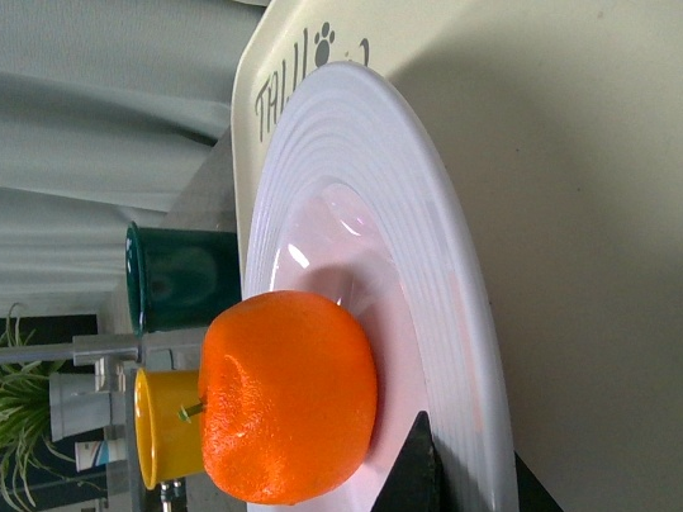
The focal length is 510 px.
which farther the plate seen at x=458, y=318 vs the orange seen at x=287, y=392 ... orange
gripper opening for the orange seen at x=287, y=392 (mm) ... 57
